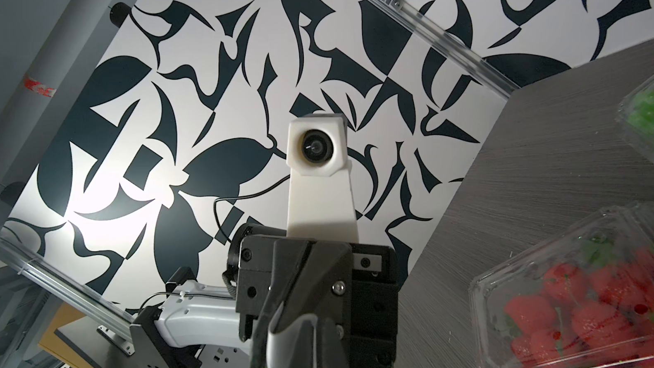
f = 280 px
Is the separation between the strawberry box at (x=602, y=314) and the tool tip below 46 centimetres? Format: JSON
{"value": true}
